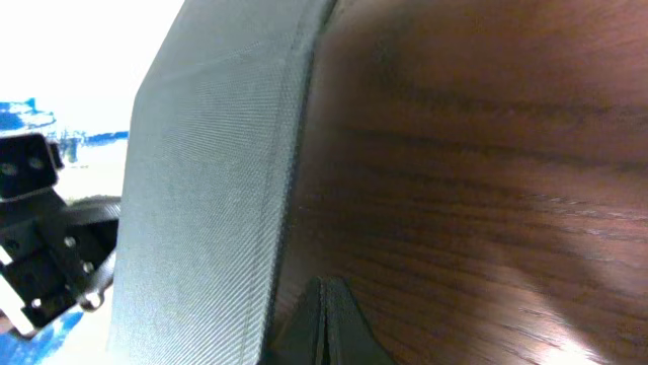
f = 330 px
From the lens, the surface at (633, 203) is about 75 mm away.
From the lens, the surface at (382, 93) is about 138 mm away.
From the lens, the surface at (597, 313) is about 79 mm away.
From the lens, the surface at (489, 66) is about 102 mm away.
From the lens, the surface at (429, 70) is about 120 mm away.
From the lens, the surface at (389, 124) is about 135 mm away.
